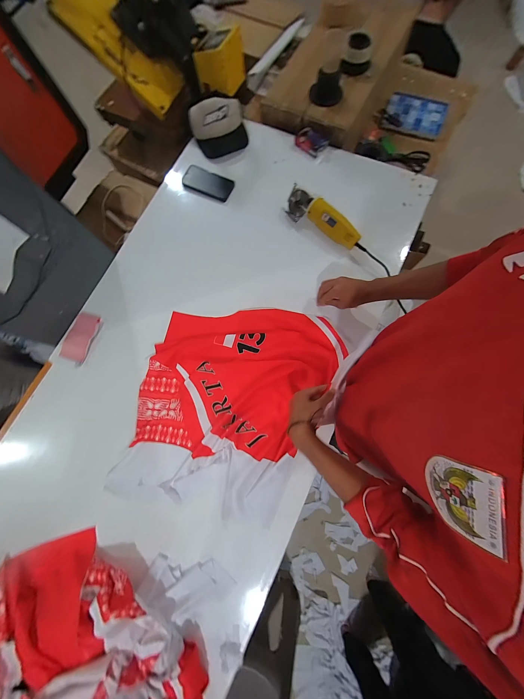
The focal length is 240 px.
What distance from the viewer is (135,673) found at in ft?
1.556

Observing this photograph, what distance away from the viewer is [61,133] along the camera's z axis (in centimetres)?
78.2

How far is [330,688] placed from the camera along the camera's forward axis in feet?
3.607

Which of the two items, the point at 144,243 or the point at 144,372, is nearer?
the point at 144,372

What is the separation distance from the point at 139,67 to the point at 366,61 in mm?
762

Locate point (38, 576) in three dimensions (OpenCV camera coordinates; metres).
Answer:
(-0.509, 0.517, 0.540)

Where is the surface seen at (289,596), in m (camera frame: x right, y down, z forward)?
(0.130, 1.150, 1.106)

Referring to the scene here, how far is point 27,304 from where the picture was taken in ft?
1.884

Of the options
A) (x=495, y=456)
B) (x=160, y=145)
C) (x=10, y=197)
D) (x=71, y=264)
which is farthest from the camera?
(x=160, y=145)

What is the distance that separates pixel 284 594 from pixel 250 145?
1.834 m

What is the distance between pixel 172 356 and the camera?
0.656m

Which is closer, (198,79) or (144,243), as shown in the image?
(144,243)

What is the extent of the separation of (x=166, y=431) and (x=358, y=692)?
5.266 feet

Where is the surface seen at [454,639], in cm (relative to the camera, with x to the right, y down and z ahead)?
(20.0, 30.1, 24.7)

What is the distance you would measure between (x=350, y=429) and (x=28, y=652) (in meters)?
0.772

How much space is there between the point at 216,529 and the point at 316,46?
4.857ft

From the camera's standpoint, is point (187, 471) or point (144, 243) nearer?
point (187, 471)

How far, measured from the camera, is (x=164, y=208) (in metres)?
0.734

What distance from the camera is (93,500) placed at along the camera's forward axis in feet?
1.822

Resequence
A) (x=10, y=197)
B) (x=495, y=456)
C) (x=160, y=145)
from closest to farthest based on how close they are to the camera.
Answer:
(x=495, y=456), (x=10, y=197), (x=160, y=145)

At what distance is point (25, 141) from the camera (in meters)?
0.798

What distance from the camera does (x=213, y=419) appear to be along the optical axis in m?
0.617

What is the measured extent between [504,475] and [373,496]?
248 mm
